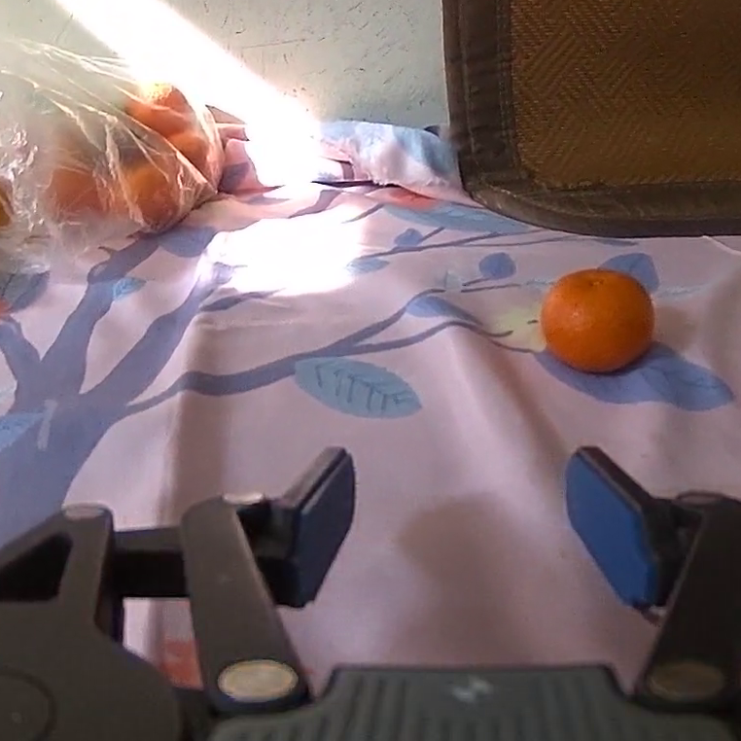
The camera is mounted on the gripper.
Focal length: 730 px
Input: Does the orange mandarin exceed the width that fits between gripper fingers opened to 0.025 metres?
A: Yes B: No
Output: A
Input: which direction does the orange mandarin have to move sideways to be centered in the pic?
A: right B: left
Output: B
